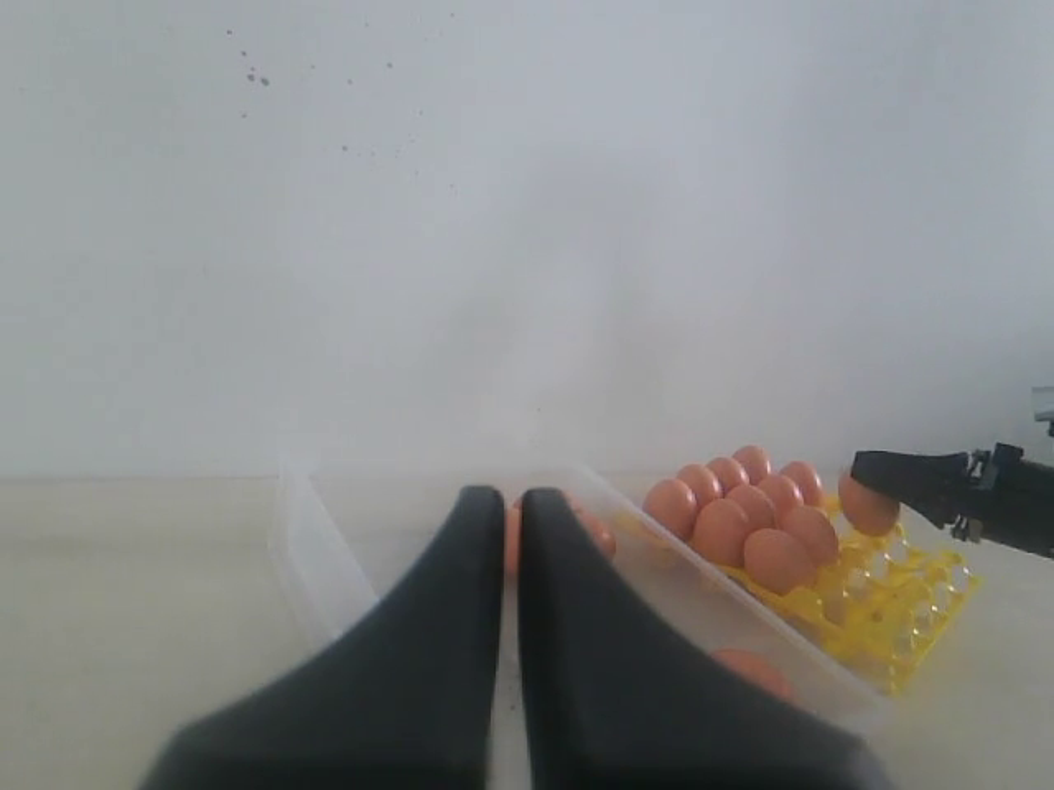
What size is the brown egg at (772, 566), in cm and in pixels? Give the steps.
Actual size ≈ 4.3 cm
Endpoints: (757, 582), (798, 541)
Apparent size = √((798 − 757)² + (582 − 541)²) = 58 px
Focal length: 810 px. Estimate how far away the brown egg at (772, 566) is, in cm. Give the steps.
Distance = focal length × actual size / apparent size = 810 × 4.3 / 58 = 60.1 cm
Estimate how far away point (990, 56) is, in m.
0.747
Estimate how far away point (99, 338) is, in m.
0.592
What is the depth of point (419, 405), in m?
0.688
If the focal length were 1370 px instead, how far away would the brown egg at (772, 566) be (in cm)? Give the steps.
Distance = focal length × actual size / apparent size = 1370 × 4.3 / 58 = 101.6 cm
